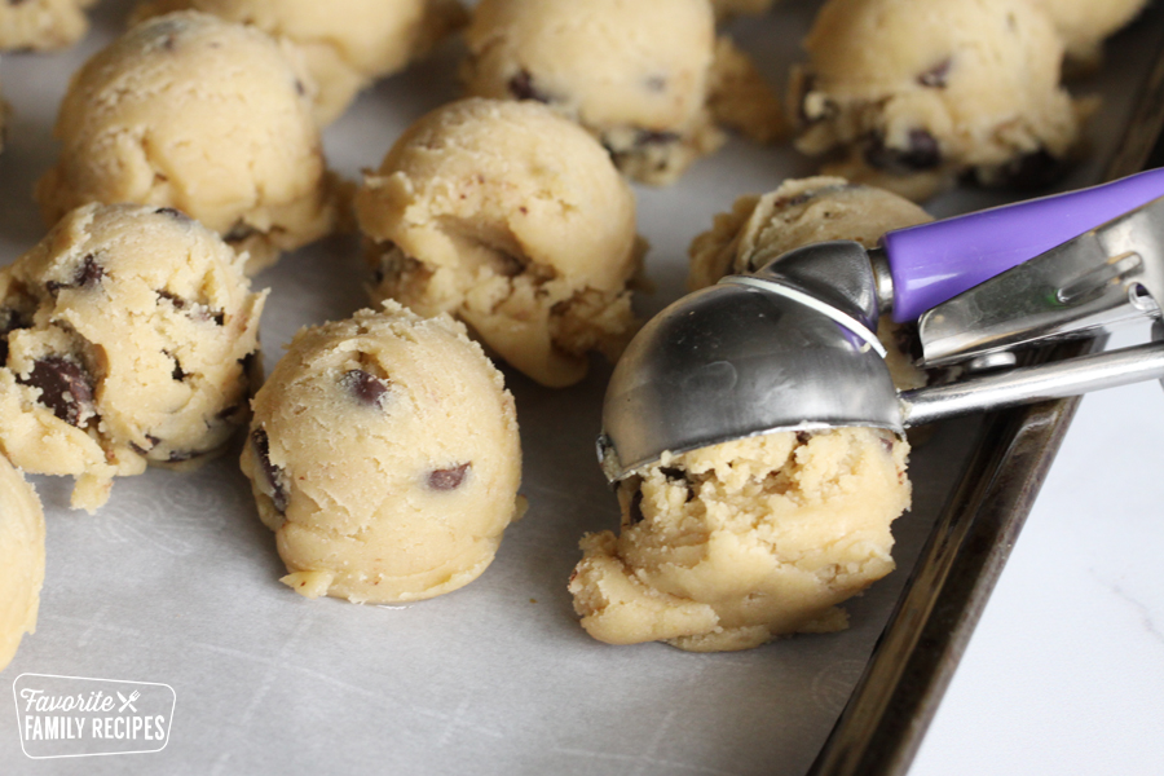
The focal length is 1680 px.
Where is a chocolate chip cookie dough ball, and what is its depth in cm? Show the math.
Position in the image: (745, 539)
Edges: (574, 604), (908, 480)
Size in the image = √((908 - 574)² + (604 - 480)²) = 356 px
True size ≈ 5.0 cm
Distance from the camera = focal length × true size / size in the image = 1680 × 5.0 / 356 = 23.6 cm
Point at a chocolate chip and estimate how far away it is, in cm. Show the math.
Position in the image: (269, 470)
Edges: (256, 428), (283, 512)
Size in the image = √((283 - 256)² + (512 - 428)²) = 88 px
True size ≈ 1.3 cm
Distance from the camera = focal length × true size / size in the image = 1680 × 1.3 / 88 = 24.8 cm
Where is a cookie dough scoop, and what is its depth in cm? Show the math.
Position in the image: (197, 136)
Edges: (65, 95), (331, 177)
Size in the image = √((331 - 65)² + (177 - 95)²) = 278 px
True size ≈ 4.7 cm
Distance from the camera = focal length × true size / size in the image = 1680 × 4.7 / 278 = 28.4 cm
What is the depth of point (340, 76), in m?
0.32
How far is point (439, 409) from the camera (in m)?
0.24
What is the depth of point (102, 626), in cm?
23.9
